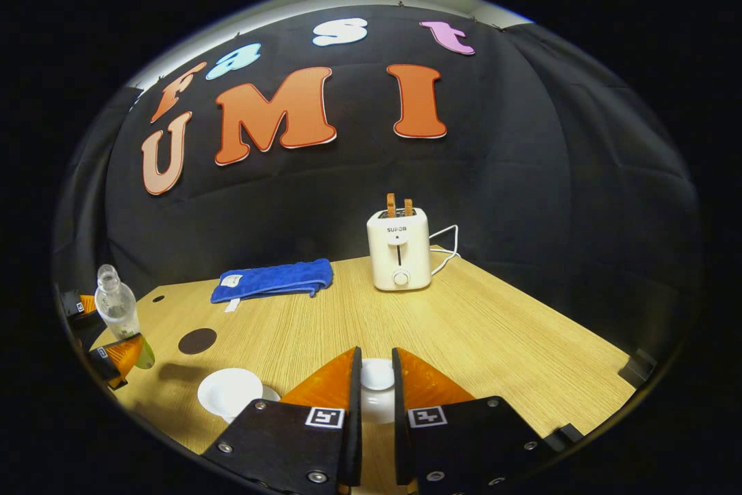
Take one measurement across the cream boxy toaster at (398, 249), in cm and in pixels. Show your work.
True span ≈ 12.3 cm
Edges: (370, 252), (428, 246)
Span in pixels = √((428 - 370)² + (252 - 246)²) = 58 px
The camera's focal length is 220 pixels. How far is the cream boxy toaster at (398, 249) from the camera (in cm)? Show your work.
Distance from the camera = focal length × true span / span in pixels = 220 × 12.3 / 58 = 46.7 cm
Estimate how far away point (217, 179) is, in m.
0.531
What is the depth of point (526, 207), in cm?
52.8
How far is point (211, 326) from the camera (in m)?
0.368
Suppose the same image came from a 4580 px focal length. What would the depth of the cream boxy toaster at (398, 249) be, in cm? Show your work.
Distance from the camera = focal length × true span / span in pixels = 4580 × 12.3 / 58 = 971.3 cm
